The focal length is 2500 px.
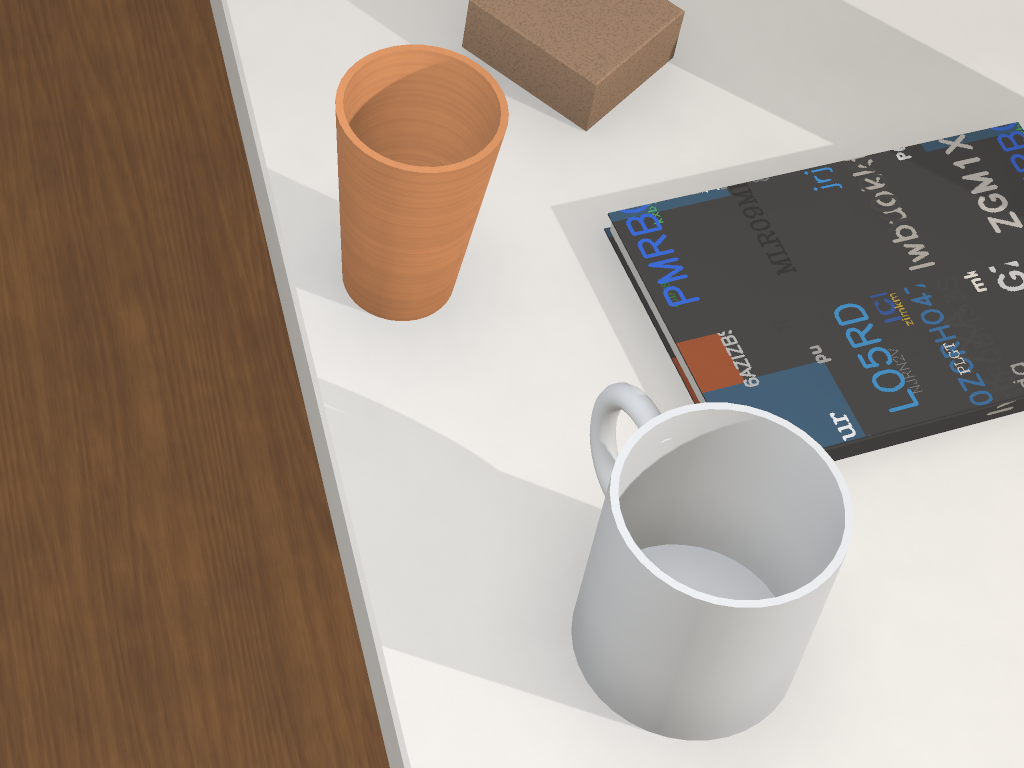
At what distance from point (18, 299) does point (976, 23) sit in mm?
1127

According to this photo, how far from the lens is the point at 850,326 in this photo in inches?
40.52

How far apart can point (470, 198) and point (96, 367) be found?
1.153 m

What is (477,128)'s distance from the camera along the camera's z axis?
97.9 cm

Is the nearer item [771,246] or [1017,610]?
[1017,610]

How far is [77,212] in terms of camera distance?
7.079 ft

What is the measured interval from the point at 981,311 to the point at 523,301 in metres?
0.191

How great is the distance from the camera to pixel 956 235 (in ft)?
3.501

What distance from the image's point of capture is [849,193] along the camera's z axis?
42.28 inches

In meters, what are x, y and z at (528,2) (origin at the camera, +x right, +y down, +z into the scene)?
(0.007, -0.166, 1.092)

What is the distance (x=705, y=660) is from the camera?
871 mm

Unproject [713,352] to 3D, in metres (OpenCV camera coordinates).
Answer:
(0.081, -0.013, 1.012)

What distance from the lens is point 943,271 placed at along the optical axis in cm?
105.4

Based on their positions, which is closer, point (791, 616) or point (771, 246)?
point (791, 616)

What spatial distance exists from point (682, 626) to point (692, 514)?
0.311 feet

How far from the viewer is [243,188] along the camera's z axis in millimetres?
2197

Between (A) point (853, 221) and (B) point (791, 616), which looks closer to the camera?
(B) point (791, 616)

